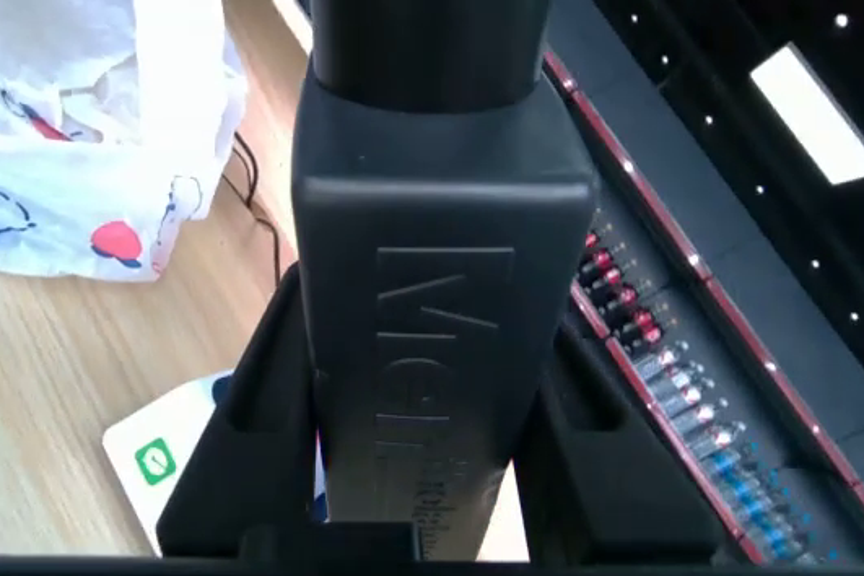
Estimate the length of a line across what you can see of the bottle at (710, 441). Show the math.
Actual size ≈ 18.6 cm
Edge pixels: (693, 453), (740, 422)
Apparent size = √((740 - 693)² + (453 - 422)²) = 56 px
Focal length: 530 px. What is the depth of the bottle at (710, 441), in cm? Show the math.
Distance = focal length · actual size / apparent size = 530 · 18.6 / 56 = 176.0 cm
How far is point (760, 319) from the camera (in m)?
2.101
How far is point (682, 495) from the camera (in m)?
0.068
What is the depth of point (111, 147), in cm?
30.9
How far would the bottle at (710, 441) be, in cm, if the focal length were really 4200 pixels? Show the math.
Distance = focal length · actual size / apparent size = 4200 · 18.6 / 56 = 1395.0 cm
